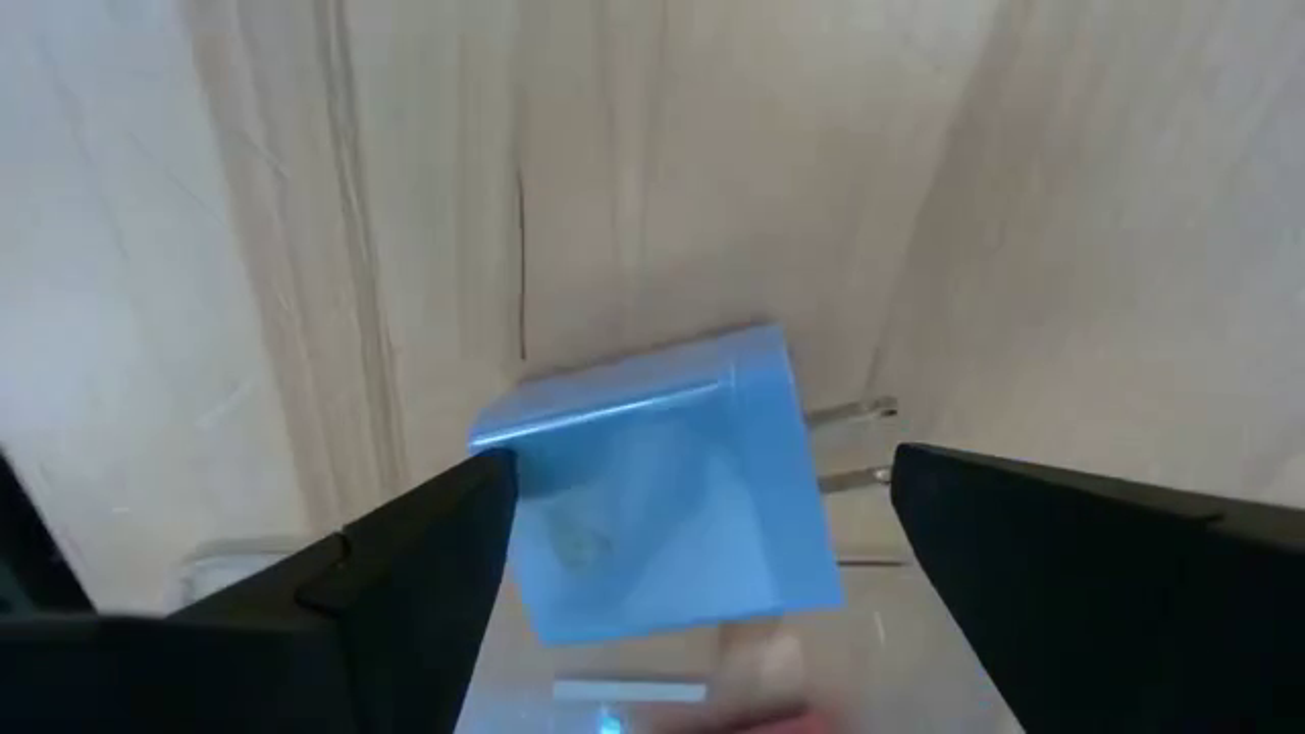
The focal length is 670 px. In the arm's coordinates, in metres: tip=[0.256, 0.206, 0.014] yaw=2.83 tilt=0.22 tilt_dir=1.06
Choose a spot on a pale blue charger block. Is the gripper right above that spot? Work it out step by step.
Pale blue charger block: at (667, 531)
Where the gripper would land: (714, 471)
Gap right in the image ≈ -0.008 m
Gap up in the image ≈ -0.012 m
Image right, in the arm's axes = (cos(yaw), sin(yaw)) = (cos(2.83), sin(2.83)) = (-0.952, 0.307)
Image up, in the arm's axes = (-sin(yaw), cos(yaw)) = (-0.307, -0.952)
Move = gap right × image right + gap up × image up = -0.008 × (-0.952, 0.307) + (-0.012) × (-0.307, -0.952) = (0.011, 0.009) m
New position = tip + move = (0.256, 0.206) + (0.011, 0.009) = (0.267, 0.215) m
Distance to move = √(0.011² + 0.009²) = 0.014 m
Lined up (within 0.02 m)? 0.014 < 0.02, so yes
